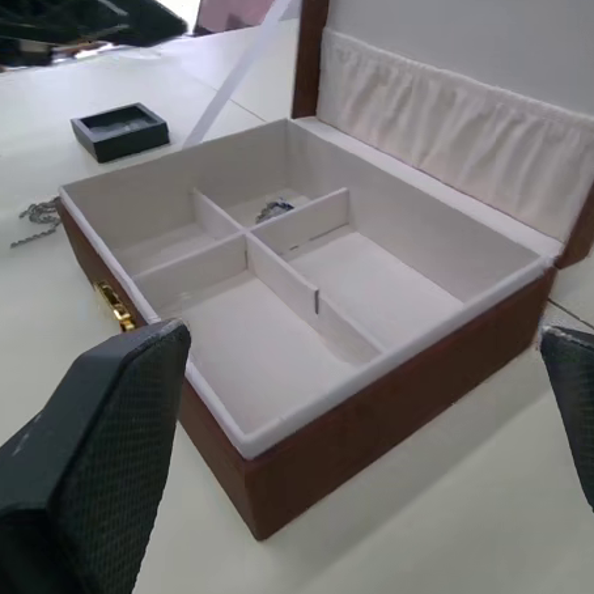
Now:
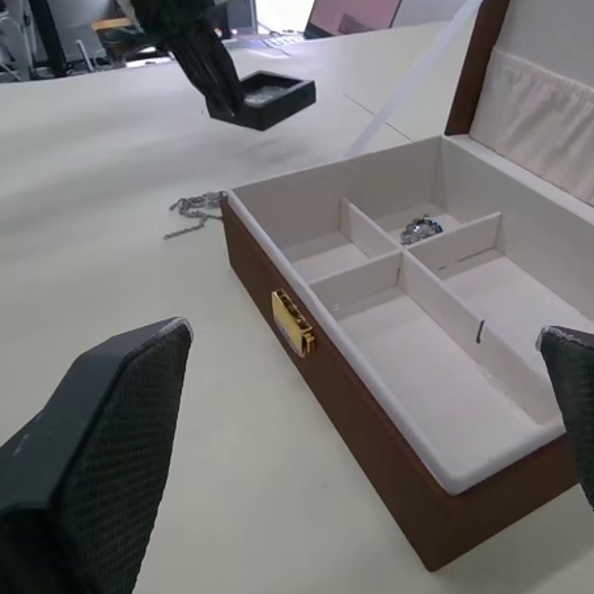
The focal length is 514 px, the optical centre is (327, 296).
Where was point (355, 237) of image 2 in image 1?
[208, 226]
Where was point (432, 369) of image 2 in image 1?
[275, 345]
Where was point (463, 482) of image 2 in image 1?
[257, 444]
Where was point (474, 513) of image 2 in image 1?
[280, 474]
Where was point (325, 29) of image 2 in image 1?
[209, 29]
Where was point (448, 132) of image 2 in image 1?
[294, 115]
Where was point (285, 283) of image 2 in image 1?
[110, 274]
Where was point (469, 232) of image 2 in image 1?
[315, 209]
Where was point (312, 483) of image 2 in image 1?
hidden
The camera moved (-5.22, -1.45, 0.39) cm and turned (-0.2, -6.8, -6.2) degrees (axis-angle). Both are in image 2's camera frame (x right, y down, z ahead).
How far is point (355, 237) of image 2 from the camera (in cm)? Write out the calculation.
Match in image 1: (208, 226)
Lens distortion: small
Corrected for the turn = (208, 226) rotated by (0.2, 6.8, 6.2) degrees = (279, 217)
Shift in x = 279 - 355 = -76 px
Pixels from centre = 279 - 327 = -48 px
Depth = (focal length * move right - pixels from centre * move ahead) / shift = (514 * (-5.22) - (-48) * 0.39) / (-76) = (-2683.08 - (-18.72)) / (-76) = -2664.36 / (-76) = 35.1 cm
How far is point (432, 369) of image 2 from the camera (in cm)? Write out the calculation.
Match in image 1: (275, 345)
Lens distortion: small
Corrected for the turn = (275, 345) rotated by (0.2, 6.8, 6.2) degrees = (331, 340)
Shift in x = 331 - 432 = -101 px
Pixels from centre = 331 - 327 = 4 px
Depth = (focal length * move right - pixels from centre * move ahead) / shift = (514 * (-5.22) - 4 * 0.39) / (-101) = (-2683.08 - 1.56) / (-101) = -2684.64 / (-101) = 26.6 cm
